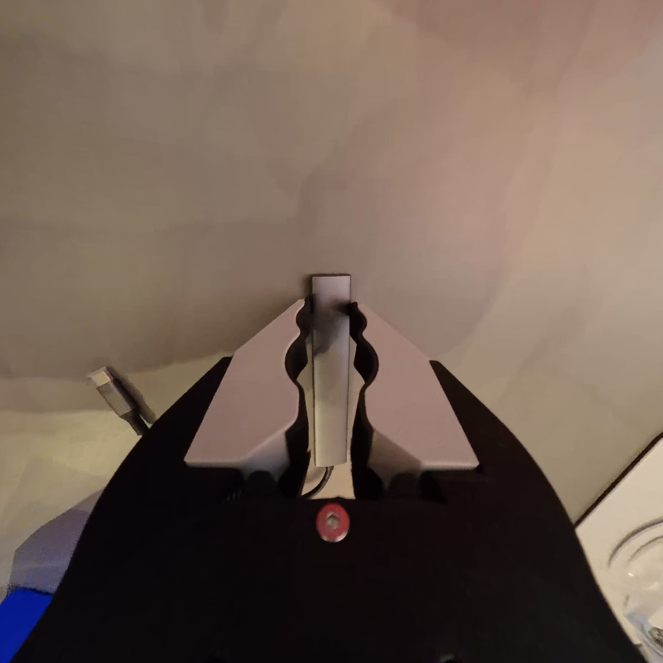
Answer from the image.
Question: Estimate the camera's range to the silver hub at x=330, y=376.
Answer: about 163 mm

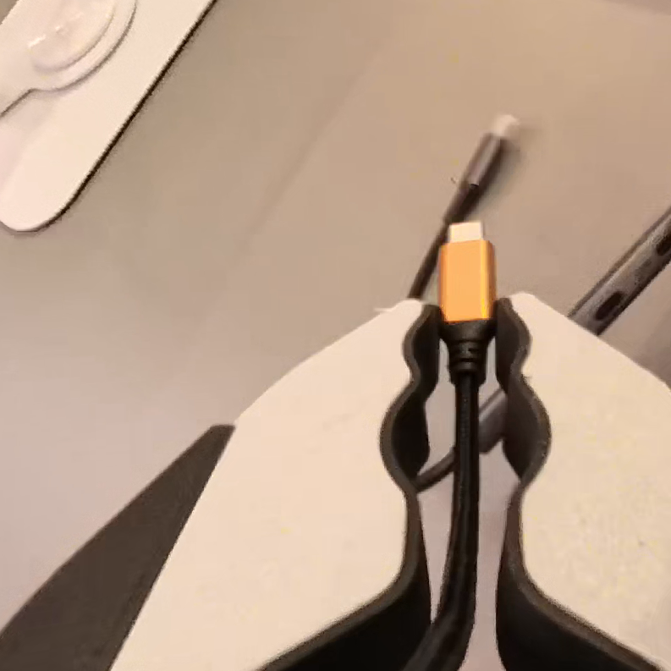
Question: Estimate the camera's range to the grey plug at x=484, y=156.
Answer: about 247 mm

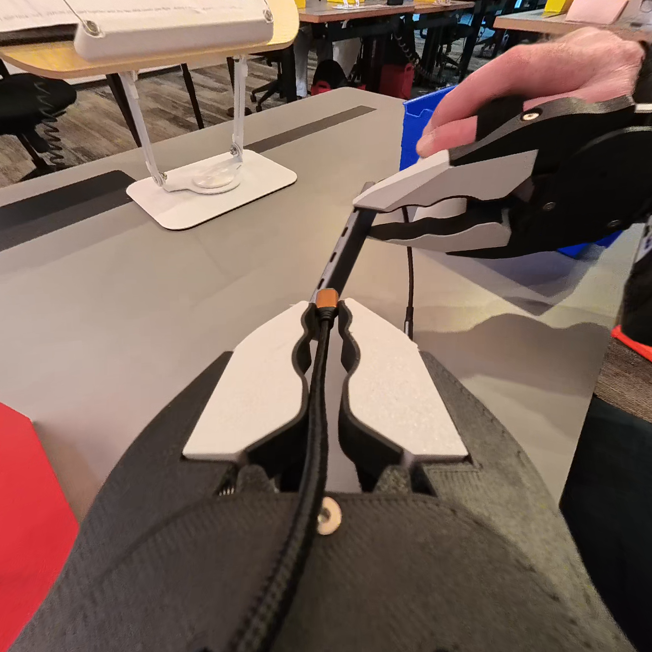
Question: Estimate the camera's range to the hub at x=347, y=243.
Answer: about 186 mm

